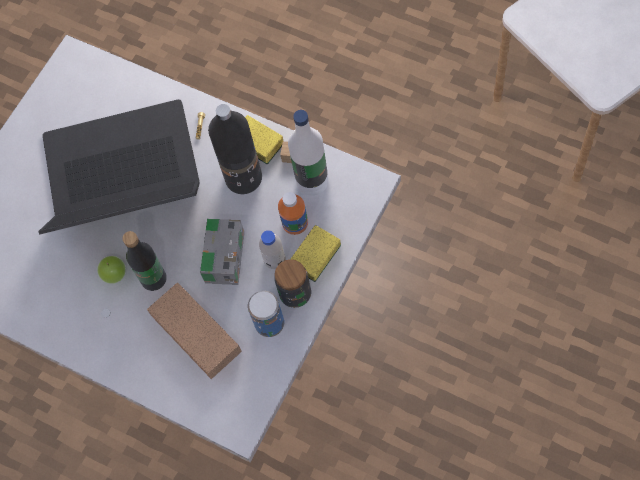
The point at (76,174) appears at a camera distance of 8.4 feet.
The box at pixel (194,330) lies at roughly 7.7 feet from the camera.
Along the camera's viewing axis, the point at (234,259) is 7.9 feet out.
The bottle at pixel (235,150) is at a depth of 7.7 feet.
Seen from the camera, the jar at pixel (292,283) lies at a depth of 7.6 feet.
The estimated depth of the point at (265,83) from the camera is 12.1 feet.
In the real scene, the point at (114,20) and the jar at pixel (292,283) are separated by 6.2 feet, point to point.
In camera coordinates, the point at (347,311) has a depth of 11.0 feet.
